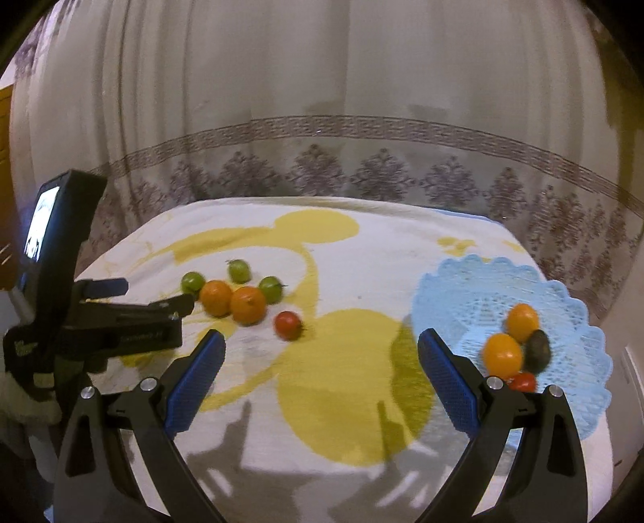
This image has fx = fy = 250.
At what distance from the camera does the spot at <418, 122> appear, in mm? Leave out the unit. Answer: 427
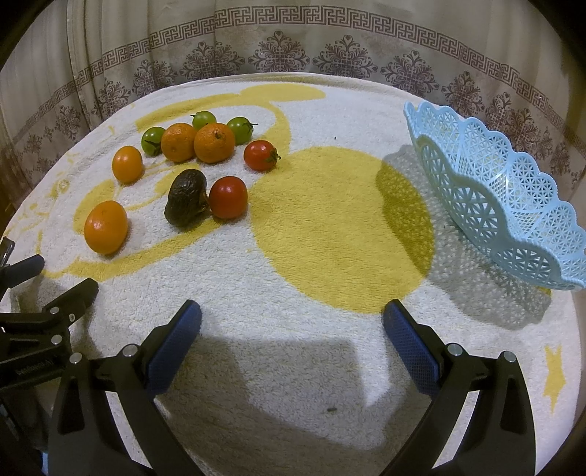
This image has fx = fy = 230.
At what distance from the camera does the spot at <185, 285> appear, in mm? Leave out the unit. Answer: 119
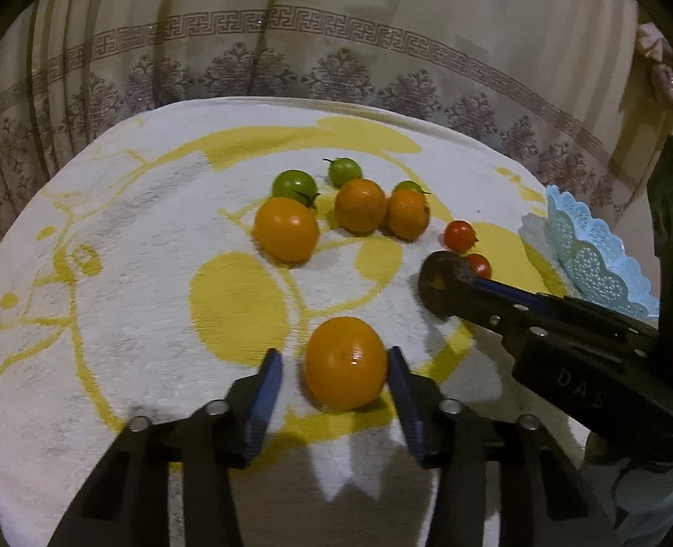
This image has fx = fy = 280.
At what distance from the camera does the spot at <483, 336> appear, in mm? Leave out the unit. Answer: 163
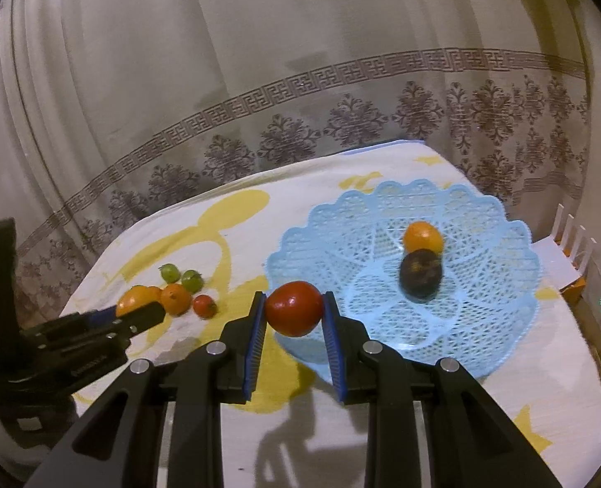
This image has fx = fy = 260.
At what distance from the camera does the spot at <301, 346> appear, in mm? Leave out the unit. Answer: 150
